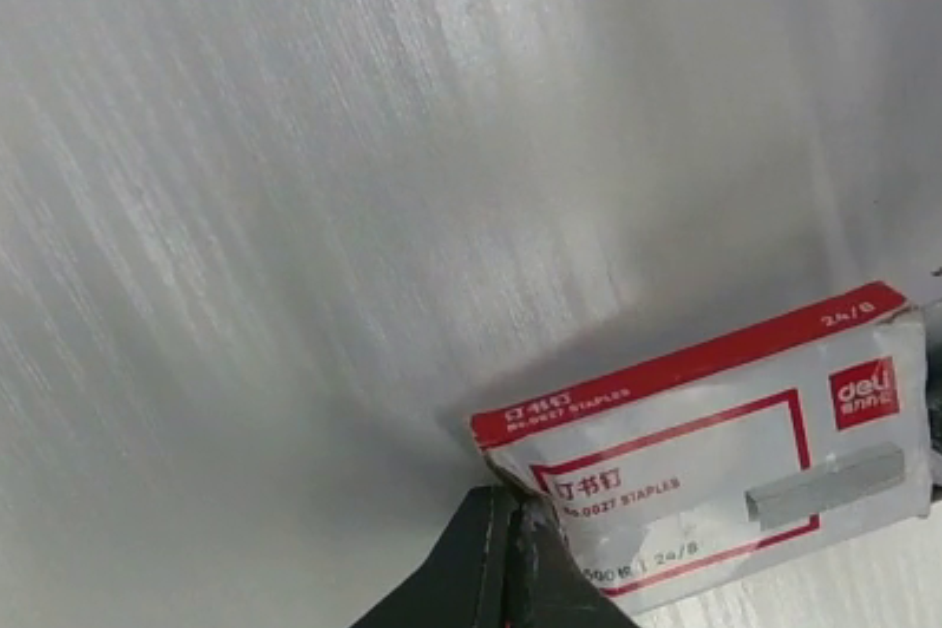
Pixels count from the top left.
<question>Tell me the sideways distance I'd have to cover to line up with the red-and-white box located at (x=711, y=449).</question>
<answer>Right by 0.031 m</answer>
